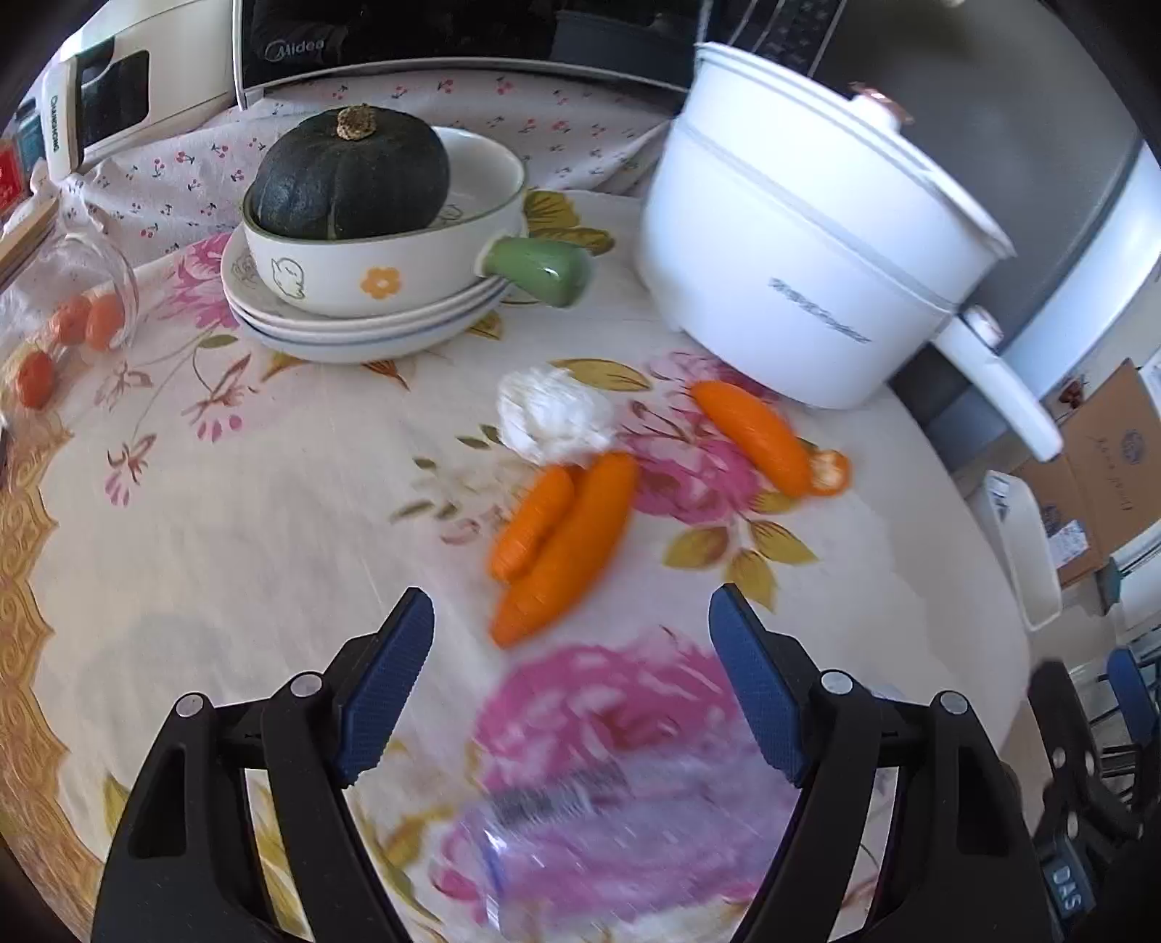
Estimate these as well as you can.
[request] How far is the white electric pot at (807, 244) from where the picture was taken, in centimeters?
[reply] 17.3 cm
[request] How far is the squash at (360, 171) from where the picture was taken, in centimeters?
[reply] 14.2 cm
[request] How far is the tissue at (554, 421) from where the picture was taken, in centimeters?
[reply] 18.4 cm
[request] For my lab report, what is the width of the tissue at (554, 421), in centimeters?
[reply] 4.9 cm
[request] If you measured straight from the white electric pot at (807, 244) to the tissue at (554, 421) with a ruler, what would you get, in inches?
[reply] 6.0 in
